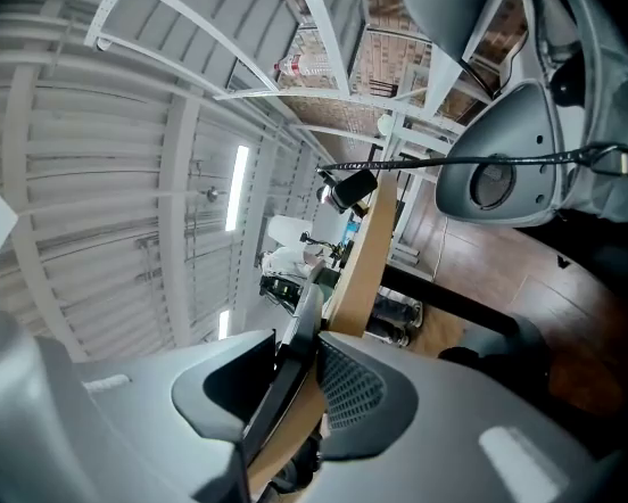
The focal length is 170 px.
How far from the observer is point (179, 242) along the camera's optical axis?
186.0 centimetres

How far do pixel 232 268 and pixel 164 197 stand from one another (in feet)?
7.825

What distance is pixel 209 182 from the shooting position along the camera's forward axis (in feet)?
7.469

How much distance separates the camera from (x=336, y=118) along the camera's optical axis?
240.7cm

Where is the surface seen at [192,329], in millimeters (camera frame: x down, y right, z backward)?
(1688, -2570, -2983)

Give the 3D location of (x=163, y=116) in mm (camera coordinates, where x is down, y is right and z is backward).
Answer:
(-1527, -1652, -1197)

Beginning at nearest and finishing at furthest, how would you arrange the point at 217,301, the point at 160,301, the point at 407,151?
the point at 160,301 → the point at 407,151 → the point at 217,301

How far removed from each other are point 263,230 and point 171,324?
9.378 feet

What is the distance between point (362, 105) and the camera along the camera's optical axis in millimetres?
1805

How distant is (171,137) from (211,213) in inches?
54.88

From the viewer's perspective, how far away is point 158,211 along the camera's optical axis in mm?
1647

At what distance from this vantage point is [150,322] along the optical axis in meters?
1.947

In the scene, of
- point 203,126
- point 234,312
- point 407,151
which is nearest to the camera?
point 203,126

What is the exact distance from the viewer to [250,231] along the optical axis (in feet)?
12.079

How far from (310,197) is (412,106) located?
4.717 meters

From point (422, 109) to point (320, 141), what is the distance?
3.910 meters

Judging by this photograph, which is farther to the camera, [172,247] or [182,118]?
[172,247]

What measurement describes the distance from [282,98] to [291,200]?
2934mm

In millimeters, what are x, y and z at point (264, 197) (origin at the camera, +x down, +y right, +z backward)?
(-1151, -1039, -3445)

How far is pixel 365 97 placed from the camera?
2.318 ft

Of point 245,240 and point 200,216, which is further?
point 245,240

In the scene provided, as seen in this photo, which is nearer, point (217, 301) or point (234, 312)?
point (217, 301)

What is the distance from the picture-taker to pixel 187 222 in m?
2.161
